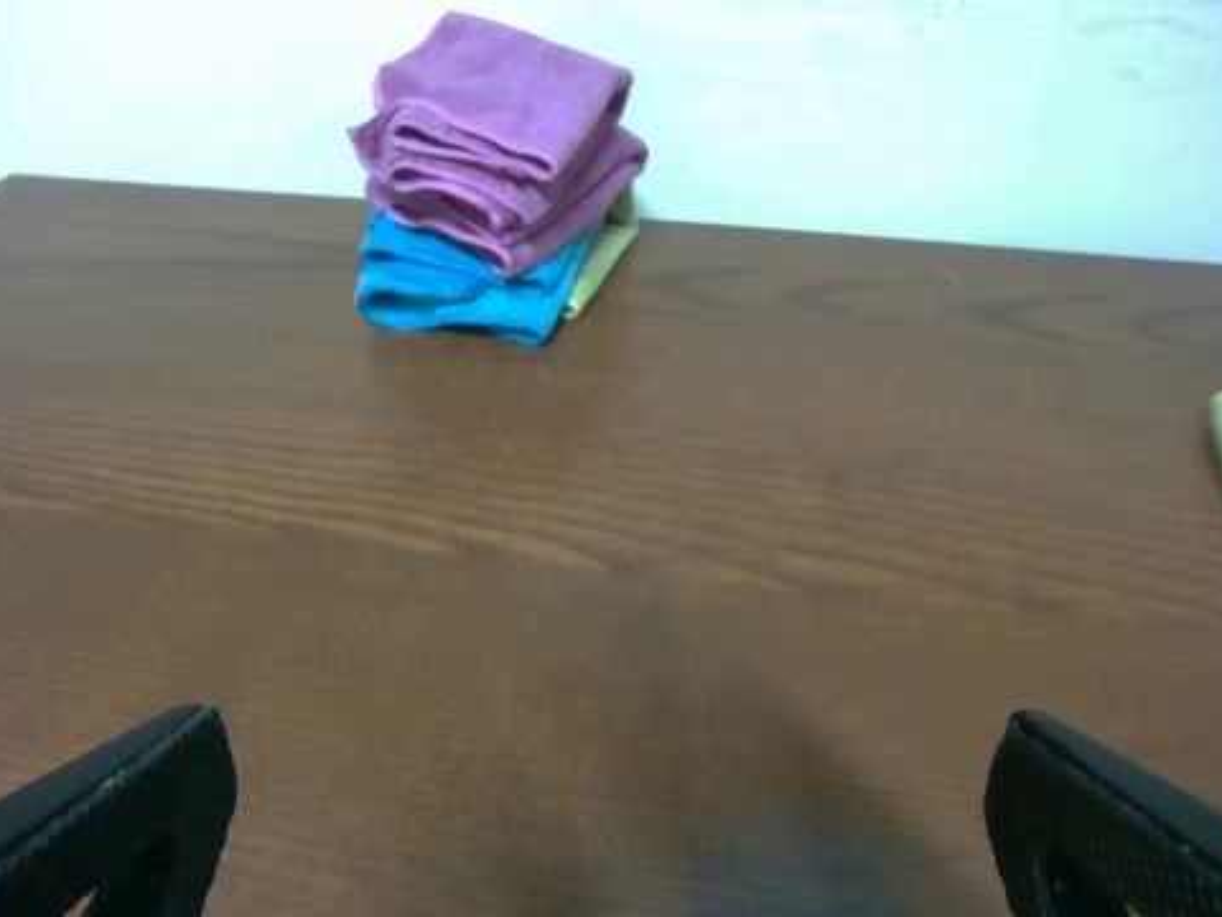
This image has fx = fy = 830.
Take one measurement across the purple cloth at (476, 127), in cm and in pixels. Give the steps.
True size ~ 14.5 cm
Endpoints: (378, 79), (615, 197)
Size in the image = sqrt((615 - 378)**2 + (197 - 79)**2) = 265 px
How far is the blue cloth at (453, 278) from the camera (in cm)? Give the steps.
True size ~ 11.7 cm
Endpoints: (363, 274), (574, 284)
Size in the image = sqrt((574 - 363)**2 + (284 - 274)**2) = 211 px
Depth = focal length * true size / size in the image = 830 * 11.7 / 211 = 46.0 cm
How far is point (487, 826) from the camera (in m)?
0.25
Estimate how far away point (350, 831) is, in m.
0.24
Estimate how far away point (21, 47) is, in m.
0.60
